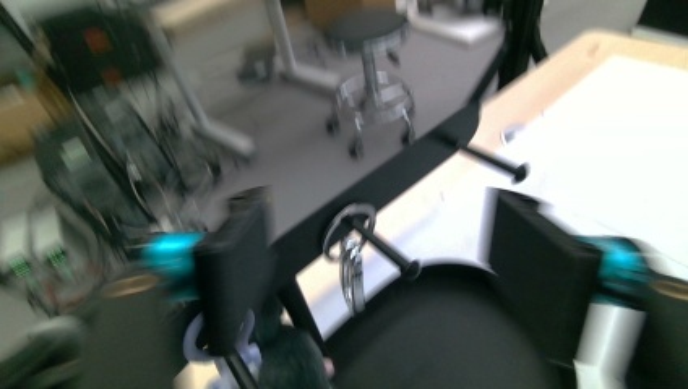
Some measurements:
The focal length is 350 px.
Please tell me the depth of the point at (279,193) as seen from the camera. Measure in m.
Somewhere near 1.40 m.
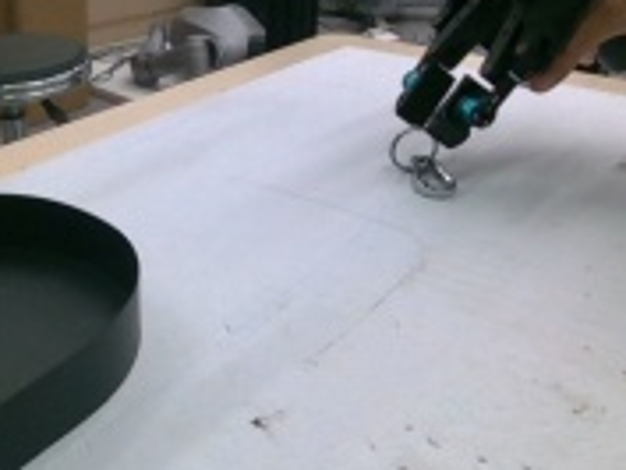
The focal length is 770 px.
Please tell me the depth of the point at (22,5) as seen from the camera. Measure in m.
Somewhere near 2.10 m.
